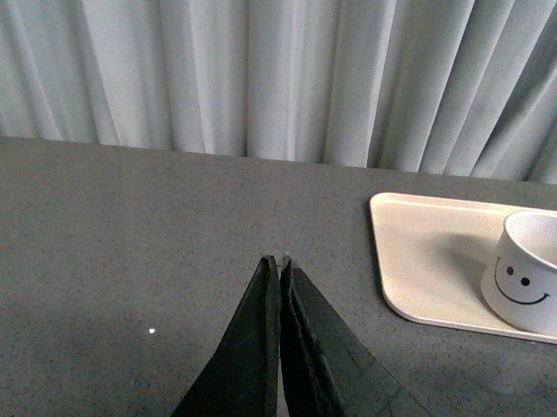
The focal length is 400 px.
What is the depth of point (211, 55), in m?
0.605
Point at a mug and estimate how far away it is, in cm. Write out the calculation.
Location: (518, 284)
Endpoints: (518, 211), (518, 327)
Span in the image = 327 - 211 = 116 px
Real span: about 11.0 cm
Distance = focal length * real span / span in the image = 400 * 11.0 / 116 = 37.9 cm
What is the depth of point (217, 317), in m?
0.385
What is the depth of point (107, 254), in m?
0.463
